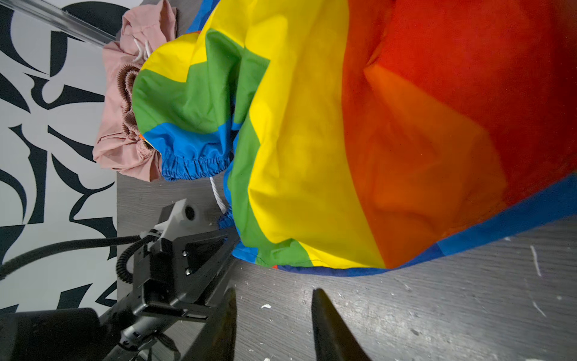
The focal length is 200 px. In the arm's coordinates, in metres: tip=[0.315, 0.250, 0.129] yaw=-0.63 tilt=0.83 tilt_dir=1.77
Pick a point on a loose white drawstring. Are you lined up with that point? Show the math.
Loose white drawstring: at (216, 194)
Going straight down, the gripper lands at: (355, 245)
Gap right in the image ≈ -0.201 m
Gap up in the image ≈ 0.044 m
Image right, in the arm's axes = (cos(yaw), sin(yaw)) = (cos(-0.63), sin(-0.63)) = (0.808, -0.589)
Image up, in the arm's axes = (-sin(yaw), cos(yaw)) = (0.589, 0.808)
Move = gap right * image right + gap up * image up = -0.201 * (0.808, -0.589) + 0.044 * (0.589, 0.808) = (-0.136, 0.154) m
New position = tip + move = (0.315, 0.250) + (-0.136, 0.154) = (0.179, 0.404) m
Distance to move = sqrt((-0.136)^2 + 0.154^2) = 0.205 m
Lined up (within 0.02 m)? 0.205 >= 0.02, so no
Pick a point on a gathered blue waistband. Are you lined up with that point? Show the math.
Gathered blue waistband: at (193, 162)
Going straight down, the gripper lands at: (355, 245)
Gap right in the image ≈ -0.157 m
Gap up in the image ≈ 0.078 m
Image right, in the arm's axes = (cos(yaw), sin(yaw)) = (cos(-0.63), sin(-0.63)) = (0.808, -0.589)
Image up, in the arm's axes = (-sin(yaw), cos(yaw)) = (0.589, 0.808)
Move = gap right * image right + gap up * image up = -0.157 * (0.808, -0.589) + 0.078 * (0.589, 0.808) = (-0.081, 0.155) m
New position = tip + move = (0.315, 0.250) + (-0.081, 0.155) = (0.234, 0.405) m
Distance to move = sqrt((-0.081)^2 + 0.155^2) = 0.175 m
Lined up (within 0.02 m)? 0.175 >= 0.02, so no
